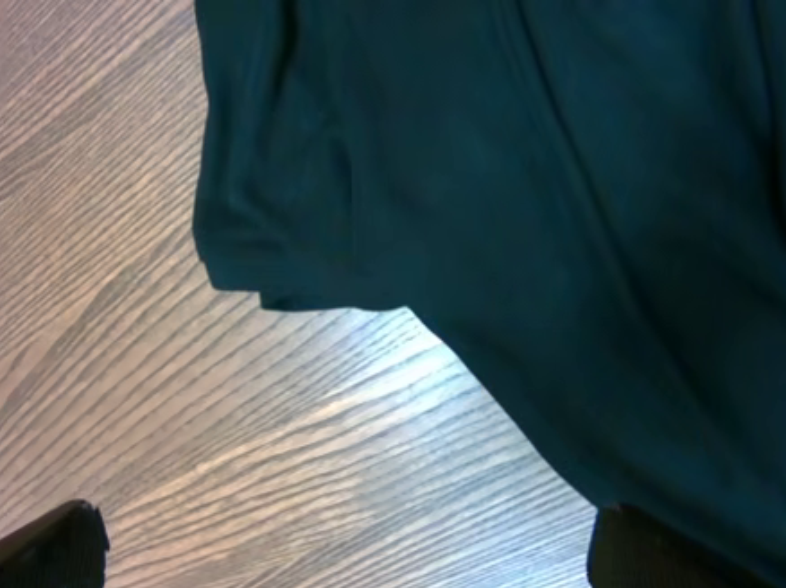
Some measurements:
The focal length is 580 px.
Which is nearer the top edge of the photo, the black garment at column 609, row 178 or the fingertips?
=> The black garment at column 609, row 178.
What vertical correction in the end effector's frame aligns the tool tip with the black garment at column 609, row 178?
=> Up by 2.5 cm.
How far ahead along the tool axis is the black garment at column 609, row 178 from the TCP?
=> 17.0 cm.
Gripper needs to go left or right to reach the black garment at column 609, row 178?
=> Right.
